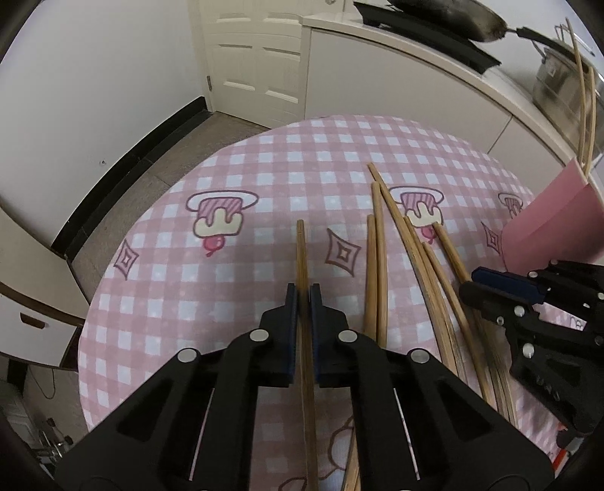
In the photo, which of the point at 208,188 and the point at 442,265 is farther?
the point at 208,188

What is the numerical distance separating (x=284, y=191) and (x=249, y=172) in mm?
34

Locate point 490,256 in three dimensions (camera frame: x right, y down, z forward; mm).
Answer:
(157, 19, 149)

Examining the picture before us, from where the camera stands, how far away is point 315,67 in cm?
36.4

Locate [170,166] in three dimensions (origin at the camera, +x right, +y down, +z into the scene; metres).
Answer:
(-0.733, -0.366, 1.102)

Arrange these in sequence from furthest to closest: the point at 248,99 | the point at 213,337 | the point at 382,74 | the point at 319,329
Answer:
the point at 248,99, the point at 382,74, the point at 213,337, the point at 319,329

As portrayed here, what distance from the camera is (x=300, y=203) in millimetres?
162

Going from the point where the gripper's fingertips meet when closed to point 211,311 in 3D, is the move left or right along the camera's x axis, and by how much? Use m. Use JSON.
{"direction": "left", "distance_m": 0.053}

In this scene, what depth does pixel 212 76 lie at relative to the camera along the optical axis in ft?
3.62

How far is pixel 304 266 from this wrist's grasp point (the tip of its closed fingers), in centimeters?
1.6

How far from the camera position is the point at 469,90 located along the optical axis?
0.25 m

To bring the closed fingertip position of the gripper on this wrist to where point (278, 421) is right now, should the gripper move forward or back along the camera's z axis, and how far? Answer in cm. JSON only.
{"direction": "back", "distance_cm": 3.6}

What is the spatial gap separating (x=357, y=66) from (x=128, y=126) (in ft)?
4.15

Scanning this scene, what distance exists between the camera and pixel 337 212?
0.524ft

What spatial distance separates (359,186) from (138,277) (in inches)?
6.84

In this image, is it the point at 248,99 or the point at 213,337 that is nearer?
the point at 213,337

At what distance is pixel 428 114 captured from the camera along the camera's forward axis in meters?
0.32

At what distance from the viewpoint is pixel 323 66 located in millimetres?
356

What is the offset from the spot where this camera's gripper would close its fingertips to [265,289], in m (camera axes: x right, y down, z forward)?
(-0.022, -0.002, 0.001)

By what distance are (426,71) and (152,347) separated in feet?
1.51

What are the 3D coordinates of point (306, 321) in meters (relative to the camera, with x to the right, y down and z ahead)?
(0.001, 0.047, 0.117)

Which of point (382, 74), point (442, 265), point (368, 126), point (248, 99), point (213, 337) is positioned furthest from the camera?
point (248, 99)

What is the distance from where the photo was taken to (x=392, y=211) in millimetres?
161

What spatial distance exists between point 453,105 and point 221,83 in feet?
4.31

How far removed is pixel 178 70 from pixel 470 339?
1.59 m

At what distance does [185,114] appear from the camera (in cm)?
123.6

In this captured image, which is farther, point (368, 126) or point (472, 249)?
point (368, 126)
